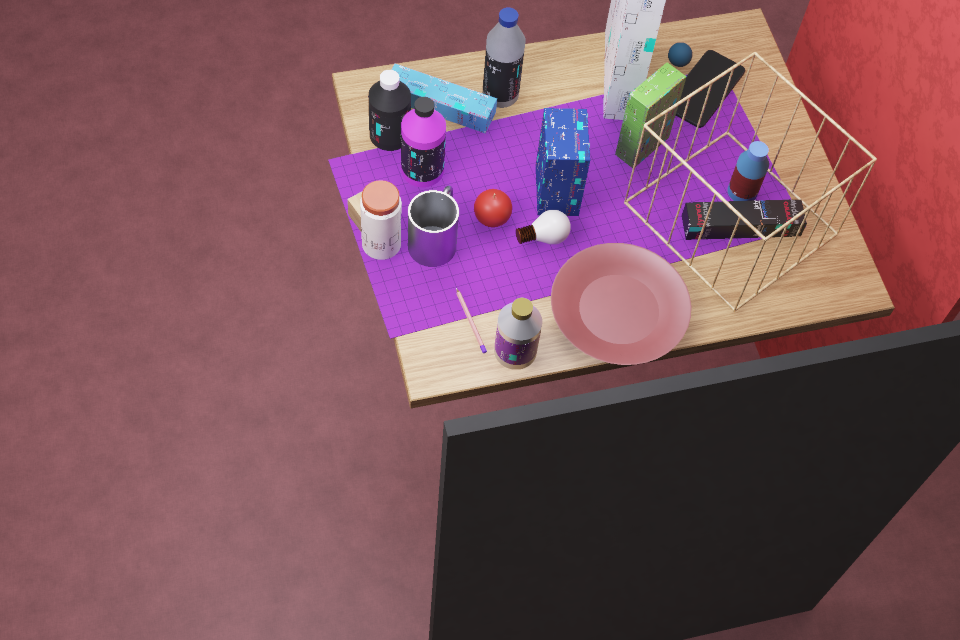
> What distance is the bottle @ 388,110 from the camera at? Measure in cm.
roughly 210 centimetres
> From the bottle @ 388,110, how far is the spot at pixel 404,50? Measure in cm.
roughly 131 centimetres
> Report the depth value at the jar @ 381,220. Measure in cm.
roughly 198 centimetres
> Between the box @ 645,109 and the spot at pixel 565,446, which is at greater depth?
the box @ 645,109
> how far away is the spot at pixel 746,156 from the camera in this shot
Measure in cm.
roughly 210 centimetres
